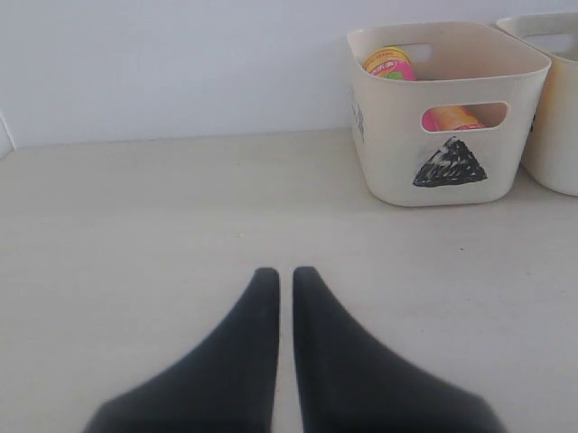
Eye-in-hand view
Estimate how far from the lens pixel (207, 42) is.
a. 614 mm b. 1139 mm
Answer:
a.
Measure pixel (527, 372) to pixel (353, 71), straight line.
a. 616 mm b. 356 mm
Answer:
b.
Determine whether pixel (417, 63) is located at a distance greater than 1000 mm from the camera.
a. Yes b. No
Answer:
b.
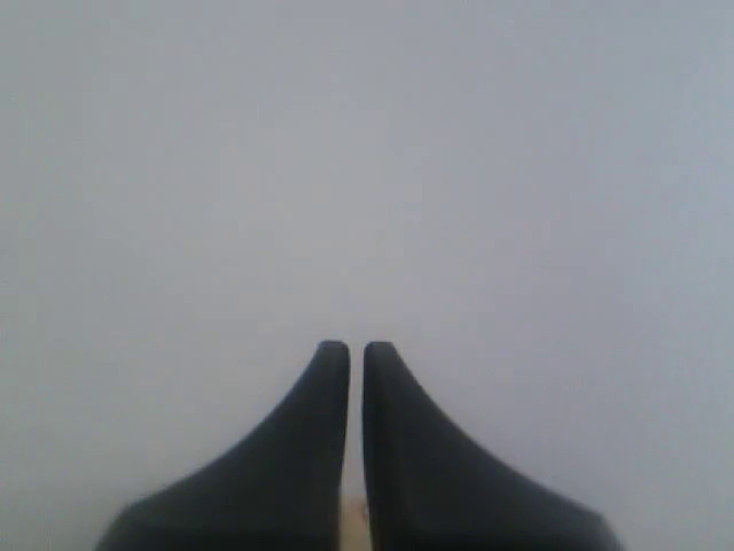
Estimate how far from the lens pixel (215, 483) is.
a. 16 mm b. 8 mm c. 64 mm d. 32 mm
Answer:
c.
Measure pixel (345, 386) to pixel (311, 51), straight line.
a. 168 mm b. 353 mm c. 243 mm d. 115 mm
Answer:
c.
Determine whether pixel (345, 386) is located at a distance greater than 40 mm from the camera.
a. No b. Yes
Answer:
b.
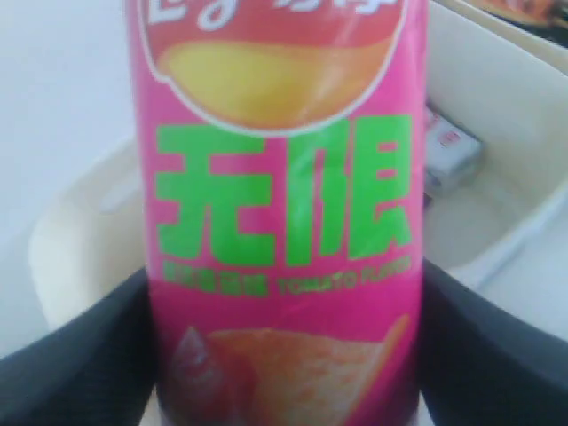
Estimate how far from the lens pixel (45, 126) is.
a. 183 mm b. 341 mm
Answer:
b.
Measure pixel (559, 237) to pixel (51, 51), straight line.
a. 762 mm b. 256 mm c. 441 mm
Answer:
c.
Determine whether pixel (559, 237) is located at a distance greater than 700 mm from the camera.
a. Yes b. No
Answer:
b.
